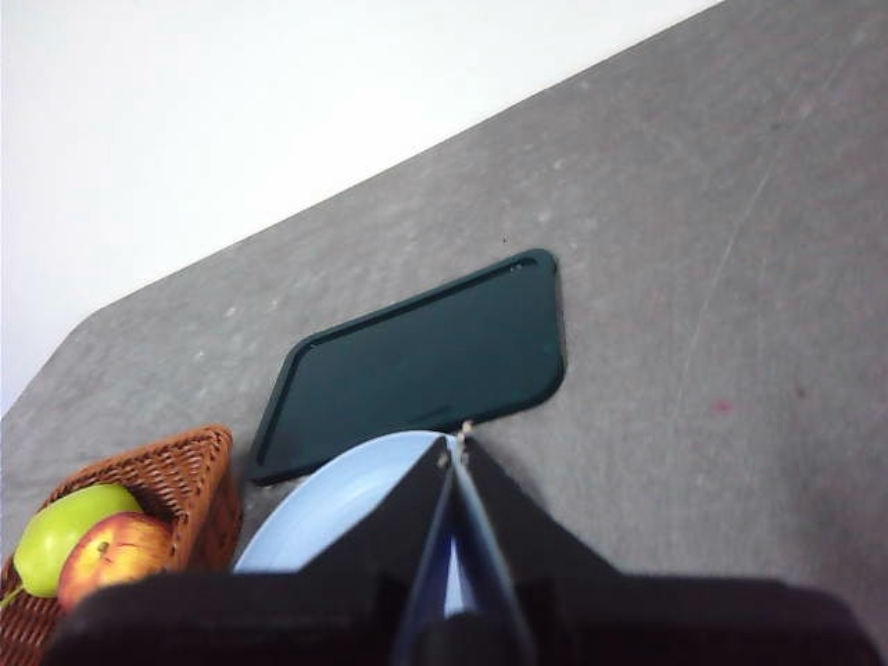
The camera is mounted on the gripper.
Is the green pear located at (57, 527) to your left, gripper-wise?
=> Yes
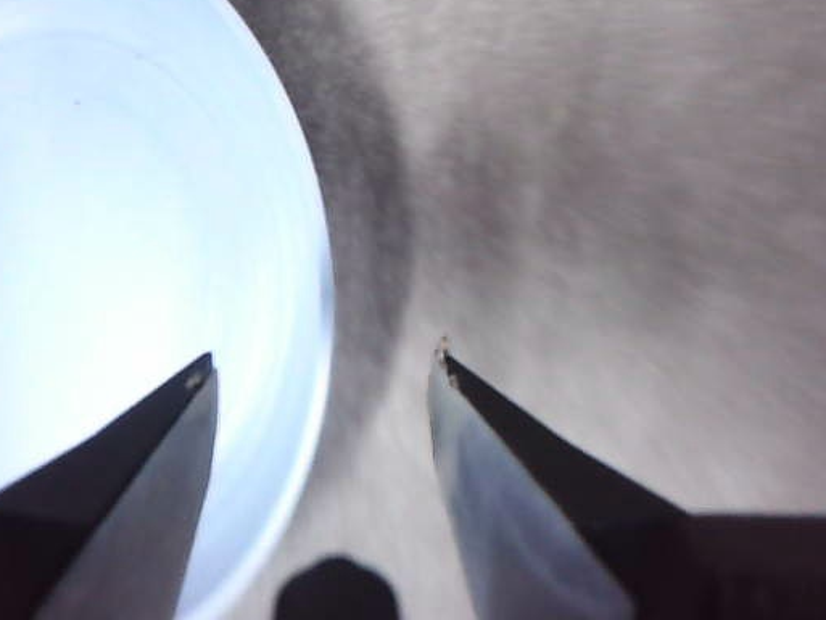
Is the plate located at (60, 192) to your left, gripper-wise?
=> Yes
